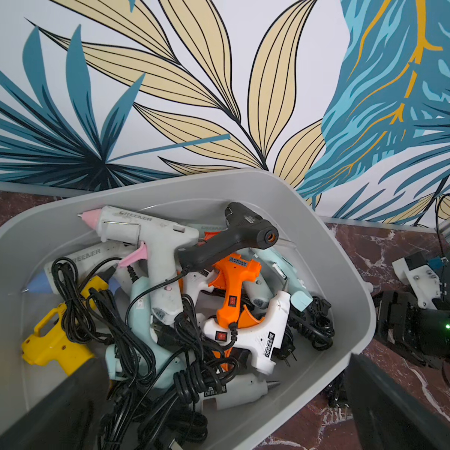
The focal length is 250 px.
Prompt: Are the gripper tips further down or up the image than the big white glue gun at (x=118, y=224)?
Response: The gripper tips are further down in the image.

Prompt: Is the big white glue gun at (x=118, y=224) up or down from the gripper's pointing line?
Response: To aim directly at the big white glue gun at (x=118, y=224), the end effector must shift, in its own frame, down.

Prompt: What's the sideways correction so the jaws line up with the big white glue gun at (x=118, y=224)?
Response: For the big white glue gun at (x=118, y=224): 14.7 cm to the left.

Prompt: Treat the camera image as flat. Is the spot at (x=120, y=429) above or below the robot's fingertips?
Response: The spot at (x=120, y=429) appears below the robot's fingertips in the camera image.

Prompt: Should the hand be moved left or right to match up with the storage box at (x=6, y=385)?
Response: left

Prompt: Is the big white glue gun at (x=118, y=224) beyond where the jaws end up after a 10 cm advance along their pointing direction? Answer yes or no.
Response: yes

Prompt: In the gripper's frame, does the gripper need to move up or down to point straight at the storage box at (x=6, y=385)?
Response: For pointing at the storage box at (x=6, y=385), the required vertical shift in the tool frame is down.

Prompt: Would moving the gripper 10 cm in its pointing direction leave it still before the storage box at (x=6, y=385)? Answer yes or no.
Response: no

